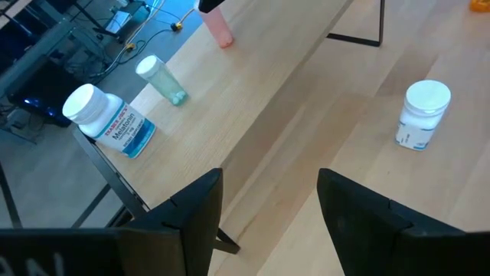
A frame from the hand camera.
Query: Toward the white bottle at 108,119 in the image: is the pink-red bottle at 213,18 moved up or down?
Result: down
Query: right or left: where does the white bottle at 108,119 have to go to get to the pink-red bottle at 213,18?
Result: right
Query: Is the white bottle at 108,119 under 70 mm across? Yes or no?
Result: Yes.
